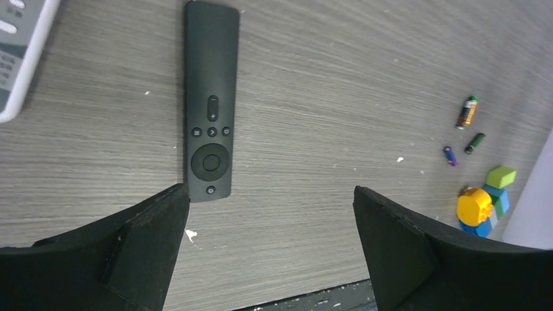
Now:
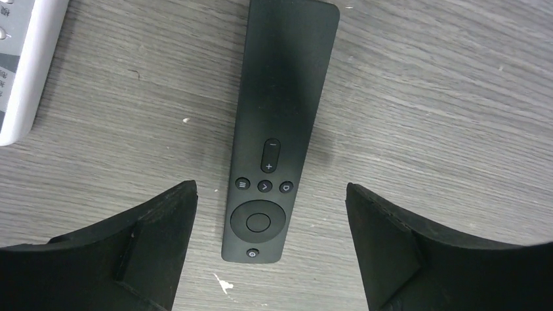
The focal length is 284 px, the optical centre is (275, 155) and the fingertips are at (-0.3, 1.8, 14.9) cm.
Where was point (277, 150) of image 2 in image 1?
[216, 103]
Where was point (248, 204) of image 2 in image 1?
[202, 148]
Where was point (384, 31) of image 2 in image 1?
[265, 25]
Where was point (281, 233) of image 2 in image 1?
[228, 169]
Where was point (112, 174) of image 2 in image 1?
[90, 145]
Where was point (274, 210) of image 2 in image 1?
[221, 150]
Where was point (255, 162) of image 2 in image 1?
[203, 114]
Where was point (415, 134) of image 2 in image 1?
[297, 88]
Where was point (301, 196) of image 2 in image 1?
[236, 143]
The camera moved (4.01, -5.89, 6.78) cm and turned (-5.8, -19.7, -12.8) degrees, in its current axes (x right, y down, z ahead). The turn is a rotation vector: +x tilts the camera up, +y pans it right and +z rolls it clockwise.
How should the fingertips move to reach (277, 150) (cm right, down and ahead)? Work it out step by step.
In image 1: (216, 103)
Lens distortion: small
Corrected for the turn = (216, 103) rotated by (5.8, 19.7, 12.8) degrees = (330, 72)
Disparity in y = 72 − 150 = -78 px
Pixels from centre = 72 − 155 = -83 px
Depth = (focal length × move down − pixels from centre × move ahead) / disparity = (284 × (-5.89) − (-83) × 6.78) / (-78) = (-1672.76 − (-562.74)) / (-78) = -1110.02 / (-78) = 14.2 cm
Right of the camera = (x − centre x) × depth / focal length = (277 − 275) × 14.2 / 284 = 0.1 cm
Down from the camera = (y − centre y) × depth / focal length = (150 − 155) × 14.2 / 284 = -0.2 cm
Offset = (right, down, depth) − fingertips = (0.1, -0.2, 14.2) − (-0.3, 1.8, 14.9) = (0.4, -2.0, -0.7) cm
If I closed now, would that point be between the fingertips? no
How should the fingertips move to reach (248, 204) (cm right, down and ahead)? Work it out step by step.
In image 1: (202, 148)
Lens distortion: small
Corrected for the turn = (202, 148) rotated by (5.8, 19.7, 12.8) degrees = (307, 115)
Disparity in y = 115 − 204 = -89 px
Pixels from centre = 115 − 155 = -40 px
Depth = (focal length × move down − pixels from centre × move ahead) / disparity = (284 × (-5.89) − (-40) × 6.78) / (-89) = (-1672.76 − (-271.2)) / (-89) = -1401.56 / (-89) = 15.7 cm
Right of the camera = (x − centre x) × depth / focal length = (248 − 275) × 15.7 / 284 = -1.5 cm
Down from the camera = (y − centre y) × depth / focal length = (204 − 155) × 15.7 / 284 = 2.7 cm
Offset = (right, down, depth) − fingertips = (-1.5, 2.7, 15.7) − (-0.3, 1.8, 14.9) = (-1.2, 0.9, 0.8) cm
If I closed now, would that point be between the fingertips? maybe
